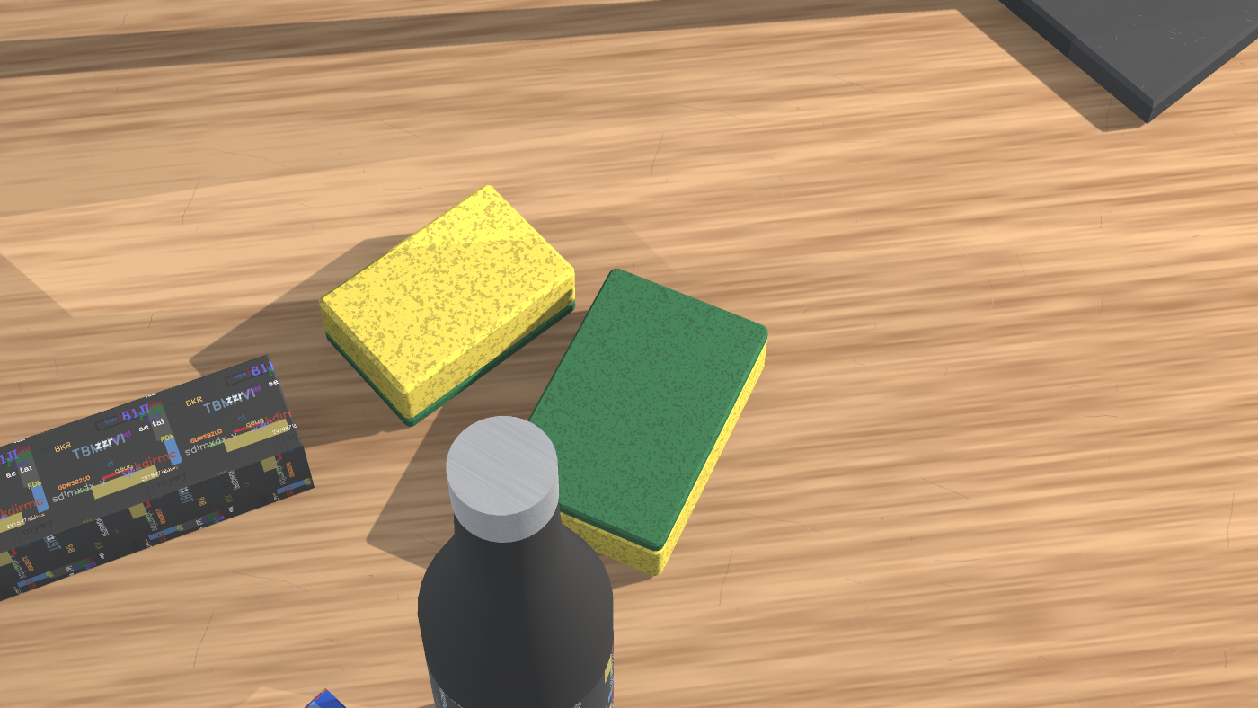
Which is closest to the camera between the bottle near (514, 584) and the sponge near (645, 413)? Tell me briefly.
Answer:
The bottle.
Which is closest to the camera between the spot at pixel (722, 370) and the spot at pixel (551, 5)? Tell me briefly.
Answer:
The spot at pixel (722, 370).
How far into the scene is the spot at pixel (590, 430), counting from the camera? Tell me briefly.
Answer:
The camera is 0.814 m from the spot at pixel (590, 430).
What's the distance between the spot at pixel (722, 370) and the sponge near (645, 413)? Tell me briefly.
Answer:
About 0.035 m, straight-line.
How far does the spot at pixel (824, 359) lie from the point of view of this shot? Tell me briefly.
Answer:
0.863 m, roughly.
